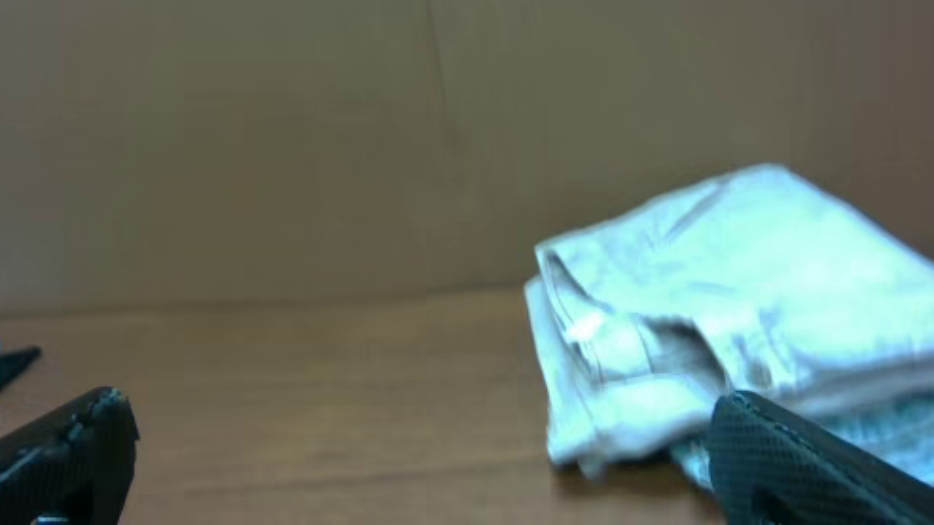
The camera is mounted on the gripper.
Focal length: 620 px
Estimate the left/right move needed to align the gripper with the fabric at (698, 290).

Looks like 195 millimetres right.

Given the gripper's current pointing direction, how far ahead of the fingertips is the fabric at (698, 290)?

The fabric at (698, 290): 297 millimetres.

